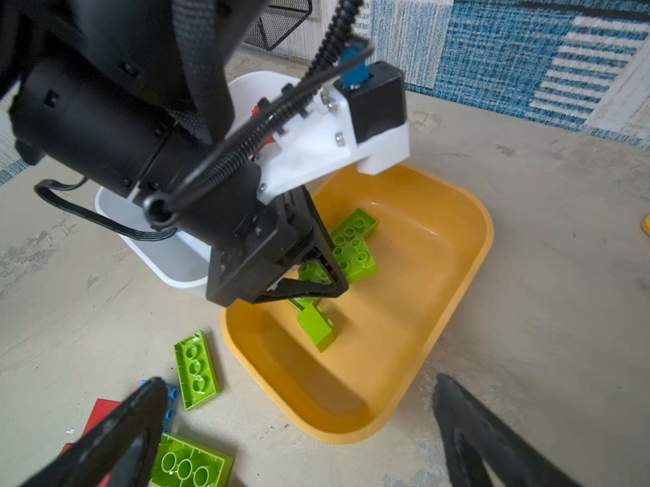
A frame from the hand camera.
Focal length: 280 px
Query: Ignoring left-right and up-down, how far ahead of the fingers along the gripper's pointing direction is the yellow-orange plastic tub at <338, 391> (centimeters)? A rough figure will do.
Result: 10
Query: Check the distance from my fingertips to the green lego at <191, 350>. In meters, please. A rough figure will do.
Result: 0.23
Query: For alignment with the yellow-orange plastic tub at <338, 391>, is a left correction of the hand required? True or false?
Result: False.
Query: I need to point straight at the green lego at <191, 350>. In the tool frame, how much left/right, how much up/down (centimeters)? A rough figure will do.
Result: 11 left and 14 down
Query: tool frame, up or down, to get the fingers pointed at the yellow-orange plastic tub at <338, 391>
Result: down
